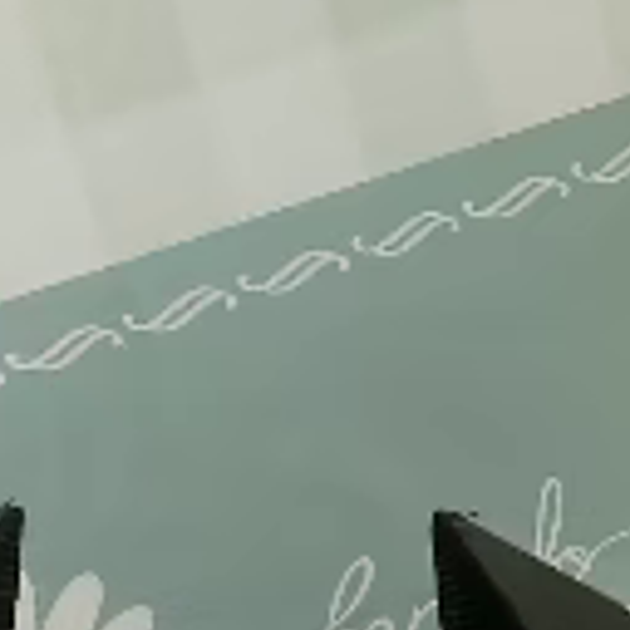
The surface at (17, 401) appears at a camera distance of 33.2 cm.
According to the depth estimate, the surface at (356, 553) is 36.4 cm from the camera.
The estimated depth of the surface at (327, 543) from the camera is 36.1 cm.
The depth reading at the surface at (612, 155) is 36.2 cm.
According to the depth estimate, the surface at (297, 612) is 36.3 cm from the camera.
